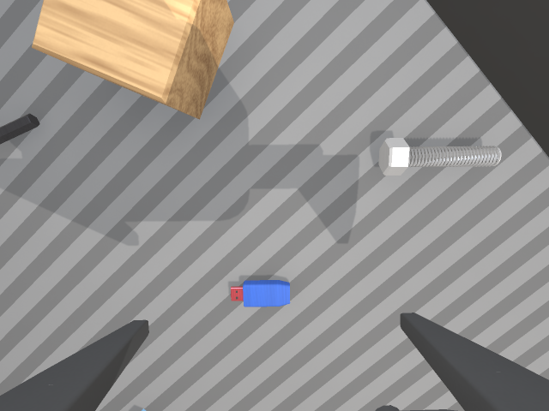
How far is the bolt at (x=405, y=156) from the block at (x=141, y=44)?
Answer: Approx. 4.5 in.
the depth at the block at (x=141, y=44)?
Answer: Approx. 3.8 in.
Measure the plug at (x=262, y=293) to the surface at (x=422, y=384), straight line.
Answer: Approx. 4.4 in.
